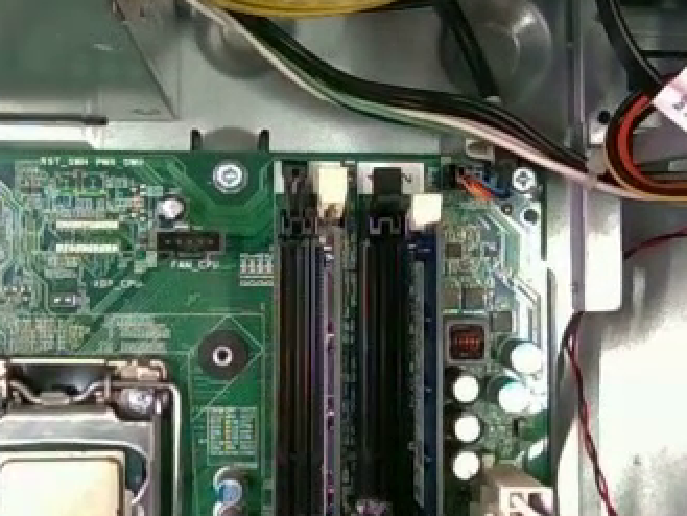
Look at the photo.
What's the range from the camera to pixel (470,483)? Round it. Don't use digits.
twenty centimetres
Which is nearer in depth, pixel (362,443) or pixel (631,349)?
pixel (362,443)
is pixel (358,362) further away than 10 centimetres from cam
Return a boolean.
true
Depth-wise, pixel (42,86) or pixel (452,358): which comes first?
pixel (42,86)
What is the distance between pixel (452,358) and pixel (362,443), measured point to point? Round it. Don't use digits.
three centimetres
